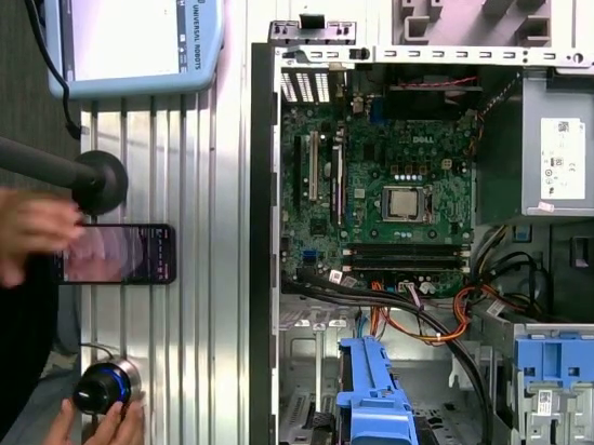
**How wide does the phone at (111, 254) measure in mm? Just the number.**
76

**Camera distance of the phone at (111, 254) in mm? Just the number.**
556

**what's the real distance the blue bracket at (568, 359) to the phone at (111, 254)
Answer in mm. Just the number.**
548

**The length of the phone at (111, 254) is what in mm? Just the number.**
156

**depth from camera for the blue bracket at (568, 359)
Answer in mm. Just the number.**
399

